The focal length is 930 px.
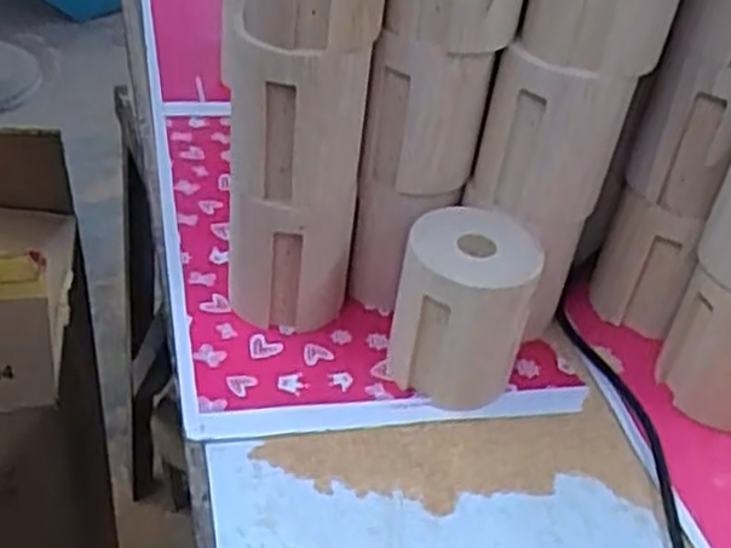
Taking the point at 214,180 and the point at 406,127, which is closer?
the point at 406,127

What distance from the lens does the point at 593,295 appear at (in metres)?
0.69

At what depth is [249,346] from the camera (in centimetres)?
60.2

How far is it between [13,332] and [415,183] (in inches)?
12.24

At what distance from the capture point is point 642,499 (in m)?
0.54

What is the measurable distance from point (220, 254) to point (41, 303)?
0.433 feet

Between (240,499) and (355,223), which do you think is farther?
(355,223)

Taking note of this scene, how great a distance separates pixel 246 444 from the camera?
530 mm

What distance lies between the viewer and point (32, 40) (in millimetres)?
2587

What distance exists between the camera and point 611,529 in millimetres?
520

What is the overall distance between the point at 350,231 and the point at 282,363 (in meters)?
0.10

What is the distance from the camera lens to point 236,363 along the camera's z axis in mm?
587

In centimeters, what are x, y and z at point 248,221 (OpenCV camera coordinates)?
(-7.3, -3.3, 57.9)

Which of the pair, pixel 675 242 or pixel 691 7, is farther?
pixel 675 242

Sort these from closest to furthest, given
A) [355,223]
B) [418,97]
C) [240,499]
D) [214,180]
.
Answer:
[240,499] → [418,97] → [355,223] → [214,180]

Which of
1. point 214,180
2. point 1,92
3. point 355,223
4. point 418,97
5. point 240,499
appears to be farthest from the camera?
point 1,92

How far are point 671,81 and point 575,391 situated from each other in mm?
203

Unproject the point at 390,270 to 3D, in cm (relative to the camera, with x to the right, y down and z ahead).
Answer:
(1.7, -0.2, 62.9)

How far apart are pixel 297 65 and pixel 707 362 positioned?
30.7cm

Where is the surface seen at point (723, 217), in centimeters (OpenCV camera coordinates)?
(21.1, -3.4, 55.7)

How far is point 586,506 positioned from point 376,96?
267 millimetres

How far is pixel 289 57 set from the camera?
1.647 ft

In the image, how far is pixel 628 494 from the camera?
540 millimetres
